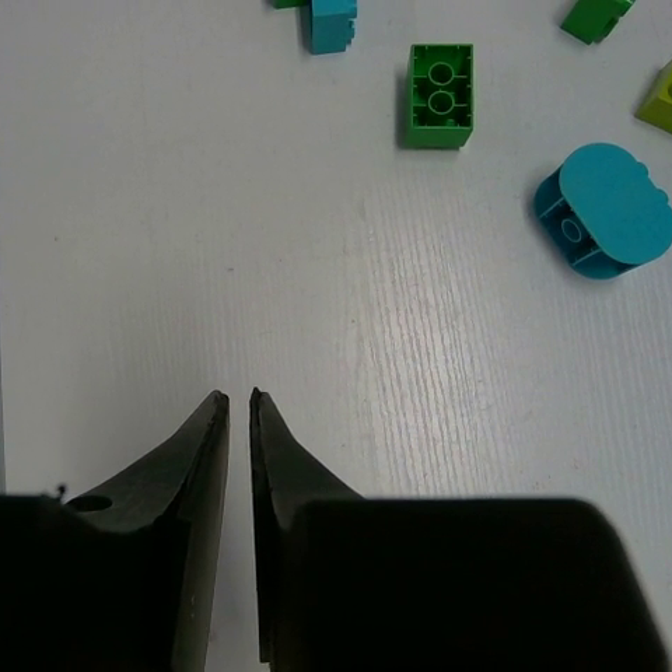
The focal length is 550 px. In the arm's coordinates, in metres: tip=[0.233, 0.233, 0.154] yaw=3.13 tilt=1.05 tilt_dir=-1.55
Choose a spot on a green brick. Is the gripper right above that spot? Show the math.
Green brick: pixel (440, 69)
Where the gripper would land: (266, 419)
Gap right in the picture ~ 0.092 m
Gap up in the picture ~ 0.182 m
Picture right, in the arm's axes = (cos(yaw), sin(yaw)) = (cos(3.13), sin(3.13)) = (-1.000, 0.012)
Picture up, in the arm's axes = (-sin(yaw), cos(yaw)) = (-0.012, -1.000)
Move = gap right * picture right + gap up * picture up = 0.092 * (-1.000, 0.012) + 0.182 * (-0.012, -1.000) = (-0.094, -0.181) m
Goal = tip + move = (0.233, 0.233) + (-0.094, -0.181) = (0.139, 0.052) m
Distance to move = sqrt((-0.094)**2 + (-0.181)**2) = 0.204 m
Lined up (within 0.02 m)? 0.204 >= 0.02, so no
